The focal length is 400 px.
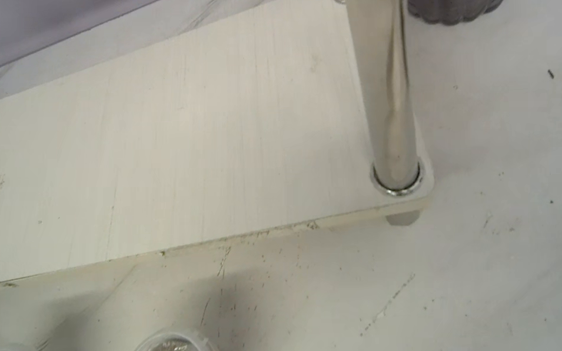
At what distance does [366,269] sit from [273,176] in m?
0.094

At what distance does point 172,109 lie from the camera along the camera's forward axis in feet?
1.095

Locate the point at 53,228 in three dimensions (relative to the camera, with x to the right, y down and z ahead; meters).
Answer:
(-0.189, 0.040, 0.319)

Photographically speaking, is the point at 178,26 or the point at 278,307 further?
the point at 178,26

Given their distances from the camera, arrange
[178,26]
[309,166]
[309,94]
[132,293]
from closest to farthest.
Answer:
[309,166]
[309,94]
[132,293]
[178,26]

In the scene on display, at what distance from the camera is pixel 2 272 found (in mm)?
317

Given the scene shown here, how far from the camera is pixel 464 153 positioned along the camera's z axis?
1.010 ft

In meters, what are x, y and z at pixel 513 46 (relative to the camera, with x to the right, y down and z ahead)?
(0.189, -0.100, 0.331)

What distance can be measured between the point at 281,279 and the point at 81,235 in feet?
0.529

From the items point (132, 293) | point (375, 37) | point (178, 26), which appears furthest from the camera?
point (178, 26)

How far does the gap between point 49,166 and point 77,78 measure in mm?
94

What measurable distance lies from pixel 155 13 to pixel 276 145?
32.9 cm

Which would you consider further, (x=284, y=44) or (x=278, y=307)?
(x=284, y=44)

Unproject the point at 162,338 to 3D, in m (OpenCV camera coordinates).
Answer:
(-0.077, 0.097, 0.254)

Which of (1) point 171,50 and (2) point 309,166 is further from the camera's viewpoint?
(1) point 171,50

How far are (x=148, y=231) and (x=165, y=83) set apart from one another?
131mm

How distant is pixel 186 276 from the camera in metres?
0.339

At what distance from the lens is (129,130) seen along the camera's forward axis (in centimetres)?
33.9

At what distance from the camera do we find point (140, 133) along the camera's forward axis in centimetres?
33.4

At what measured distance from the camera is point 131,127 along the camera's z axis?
340mm

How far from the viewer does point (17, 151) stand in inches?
14.74

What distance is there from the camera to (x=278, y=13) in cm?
34.1

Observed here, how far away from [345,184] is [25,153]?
1.024 ft
